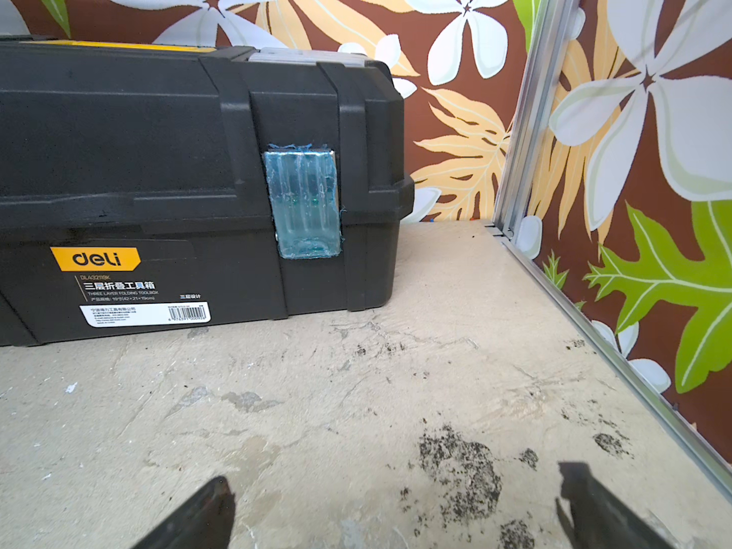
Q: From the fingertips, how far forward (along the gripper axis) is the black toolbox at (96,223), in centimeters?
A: The black toolbox at (96,223) is 15.0 cm ahead.
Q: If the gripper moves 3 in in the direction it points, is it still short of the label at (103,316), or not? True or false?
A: True.
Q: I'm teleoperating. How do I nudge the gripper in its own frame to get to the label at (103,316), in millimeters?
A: Using the gripper's own axes, the move from the fingertips to the label at (103,316) is 230 mm to the left, 39 mm down and 166 mm forward.
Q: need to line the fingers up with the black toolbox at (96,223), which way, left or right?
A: Left, that's it.
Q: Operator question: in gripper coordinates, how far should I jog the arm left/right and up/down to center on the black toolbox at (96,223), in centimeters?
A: You'd move 19.4 cm to the left and 3.3 cm up.
